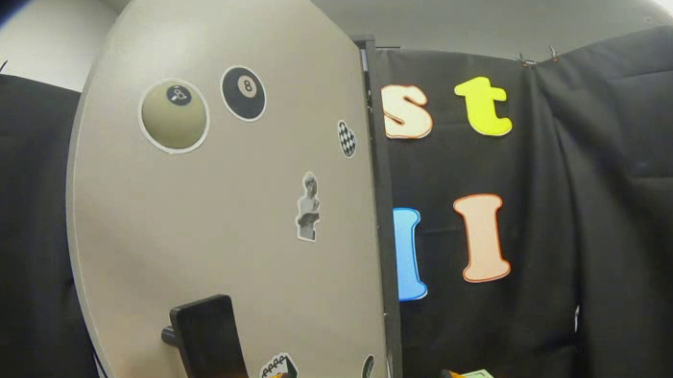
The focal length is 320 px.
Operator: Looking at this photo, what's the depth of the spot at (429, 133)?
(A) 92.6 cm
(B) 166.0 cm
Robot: A
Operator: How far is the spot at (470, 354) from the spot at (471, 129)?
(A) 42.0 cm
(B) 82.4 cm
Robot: B
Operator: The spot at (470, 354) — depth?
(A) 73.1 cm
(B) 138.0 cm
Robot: A
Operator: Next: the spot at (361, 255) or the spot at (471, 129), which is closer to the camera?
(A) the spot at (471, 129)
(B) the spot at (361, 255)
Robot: B
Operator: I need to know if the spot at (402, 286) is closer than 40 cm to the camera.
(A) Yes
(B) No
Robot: B
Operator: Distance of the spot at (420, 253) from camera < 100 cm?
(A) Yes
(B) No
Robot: A
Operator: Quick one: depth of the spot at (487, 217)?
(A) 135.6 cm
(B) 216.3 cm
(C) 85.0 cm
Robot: C
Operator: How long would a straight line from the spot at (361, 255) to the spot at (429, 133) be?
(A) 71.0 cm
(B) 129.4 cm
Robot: A
